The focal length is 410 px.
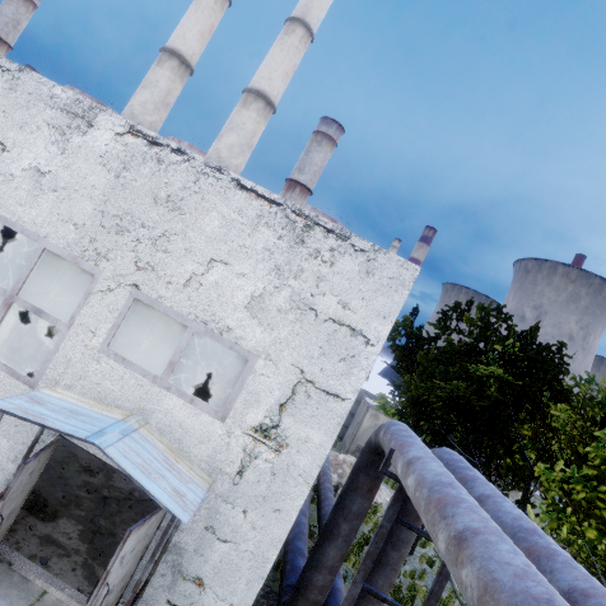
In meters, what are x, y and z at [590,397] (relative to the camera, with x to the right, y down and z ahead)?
(8.16, 2.65, 11.95)

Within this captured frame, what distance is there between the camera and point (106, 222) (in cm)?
764

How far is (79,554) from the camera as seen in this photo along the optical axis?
8.30 meters

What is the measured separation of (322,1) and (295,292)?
29.7m

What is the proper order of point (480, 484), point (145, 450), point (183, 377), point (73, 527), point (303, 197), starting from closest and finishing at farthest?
point (480, 484) → point (145, 450) → point (73, 527) → point (183, 377) → point (303, 197)

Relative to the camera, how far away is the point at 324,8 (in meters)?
28.1

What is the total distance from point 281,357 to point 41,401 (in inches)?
155

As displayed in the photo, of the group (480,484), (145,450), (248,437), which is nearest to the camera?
(480,484)

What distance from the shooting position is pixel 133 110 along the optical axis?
27.3 m

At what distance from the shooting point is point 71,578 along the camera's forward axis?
772 cm

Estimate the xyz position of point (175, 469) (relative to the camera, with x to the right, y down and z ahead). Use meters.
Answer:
(-2.05, 2.63, 6.72)

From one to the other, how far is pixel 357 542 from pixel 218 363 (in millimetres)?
13558

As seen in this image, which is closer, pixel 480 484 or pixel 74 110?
pixel 480 484

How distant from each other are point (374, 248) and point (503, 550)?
509 centimetres

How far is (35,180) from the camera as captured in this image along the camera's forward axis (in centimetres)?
772

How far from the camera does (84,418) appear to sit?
6525 millimetres

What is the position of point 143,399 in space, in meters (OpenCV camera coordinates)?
(-2.88, 1.71, 7.47)

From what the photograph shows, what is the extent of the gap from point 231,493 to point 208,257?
418cm

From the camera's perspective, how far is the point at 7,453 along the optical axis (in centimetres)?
750

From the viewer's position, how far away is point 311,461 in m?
7.34

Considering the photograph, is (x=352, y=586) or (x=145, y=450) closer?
(x=352, y=586)

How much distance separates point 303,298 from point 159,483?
12.0ft
